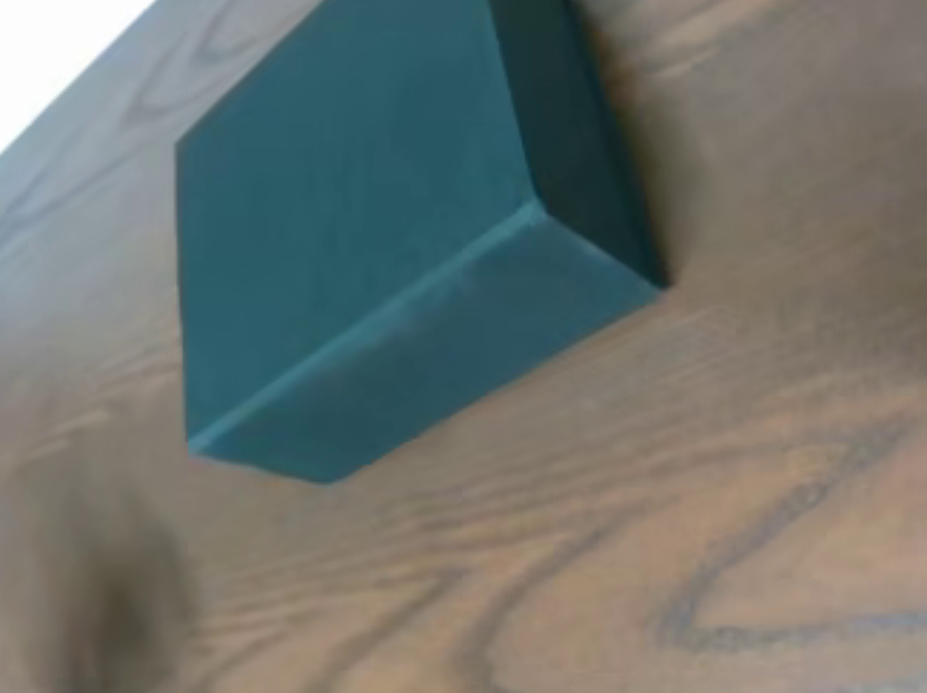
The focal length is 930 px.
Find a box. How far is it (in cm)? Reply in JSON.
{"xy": [417, 243], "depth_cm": 33.4}
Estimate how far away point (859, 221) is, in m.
0.327
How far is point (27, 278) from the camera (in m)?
0.755
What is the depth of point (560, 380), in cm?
39.3
